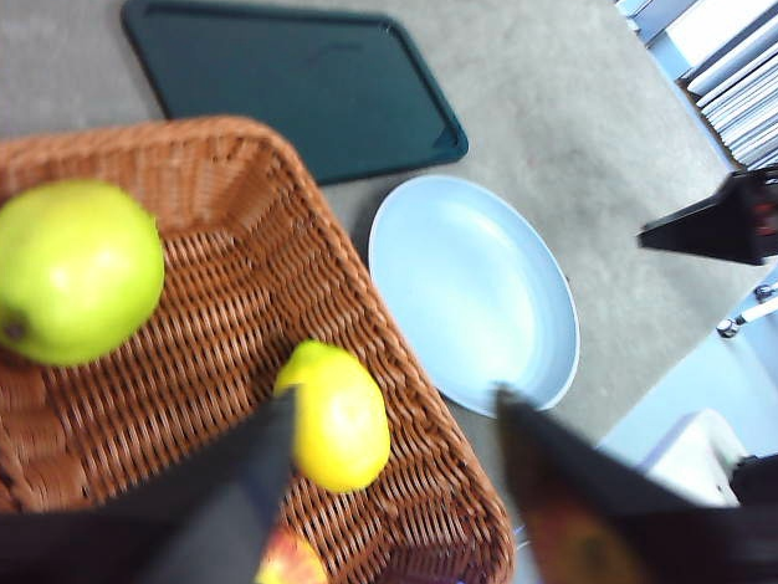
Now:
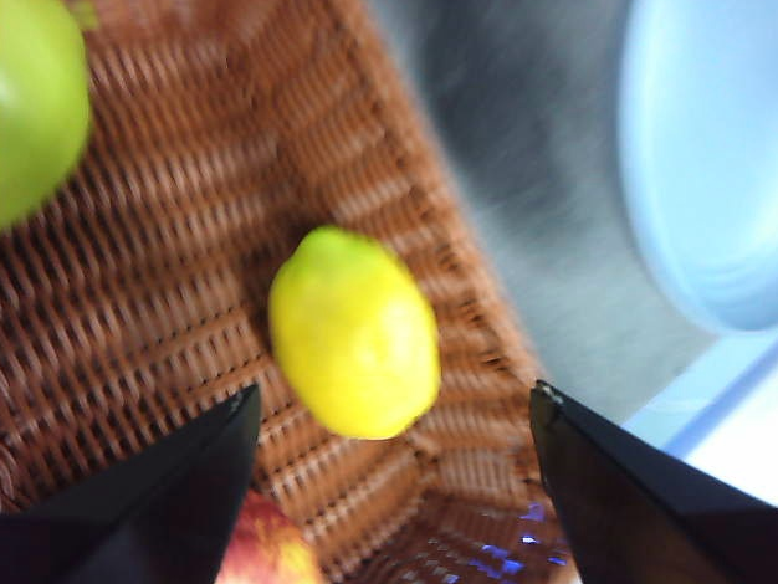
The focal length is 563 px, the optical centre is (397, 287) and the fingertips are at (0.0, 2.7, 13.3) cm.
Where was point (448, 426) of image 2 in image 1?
[405, 487]
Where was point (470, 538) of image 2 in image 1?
[431, 575]
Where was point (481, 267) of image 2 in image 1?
[416, 361]
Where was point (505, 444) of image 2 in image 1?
[448, 491]
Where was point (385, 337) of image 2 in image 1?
[355, 406]
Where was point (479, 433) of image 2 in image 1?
[428, 487]
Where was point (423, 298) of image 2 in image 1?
[378, 386]
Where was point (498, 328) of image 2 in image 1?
[433, 401]
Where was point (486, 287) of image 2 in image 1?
[420, 373]
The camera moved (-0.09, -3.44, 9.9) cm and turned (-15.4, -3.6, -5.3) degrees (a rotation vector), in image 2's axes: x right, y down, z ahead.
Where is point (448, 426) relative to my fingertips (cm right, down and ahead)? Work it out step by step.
Match in image 1: (405, 487)
Lens distortion: small
Without the rotation = (405, 487) rotated by (15.4, 3.6, 5.3) degrees = (428, 330)
Shift in y = 330 - 426 = -96 px
Pixels from centre = 330 - 287 = 43 px
Depth = (focal length * move down - pixels from centre * move ahead) / shift = (563 * (-3.44) - 43 * 9.9) / (-96) = (-1936.72 - 425.7) / (-96) = -2362.42 / (-96) = 24.6 cm
Right of the camera = (x - centre x) * depth / focal length = (448 - 397) * 24.6 / 563 = 2.2 cm
Down from the camera = (y - centre y) * depth / focal length = (426 - 287) * 24.6 / 563 = 6.1 cm
From the fingertips = (right, down, depth) - fingertips = (2.2, 6.1, 24.6) - (0.0, 2.7, 13.3) = (2.2, 3.4, 11.3) cm
Is that point where the fingertips would close? no
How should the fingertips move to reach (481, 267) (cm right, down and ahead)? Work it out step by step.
Match in image 1: (416, 361)
Lens distortion: small
Without the rotation = (416, 361) rotated by (15.4, 3.6, 5.3) degrees = (452, 212)
Shift in y = 212 - 267 = -55 px
Pixels from centre = 212 - 287 = -75 px
Depth = (focal length * move down - pixels from centre * move ahead) / shift = (563 * (-3.44) - (-75) * 9.9) / (-55) = (-1936.72 - (-742.5)) / (-55) = -1194.22 / (-55) = 21.7 cm
Right of the camera = (x - centre x) * depth / focal length = (481 - 397) * 21.7 / 563 = 3.2 cm
Down from the camera = (y - centre y) * depth / focal length = (267 - 287) * 21.7 / 563 = -0.8 cm
From the fingertips = (right, down, depth) - fingertips = (3.2, -0.8, 21.7) - (0.0, 2.7, 13.3) = (3.2, -3.5, 8.4) cm
Is that point where the fingertips would close? no
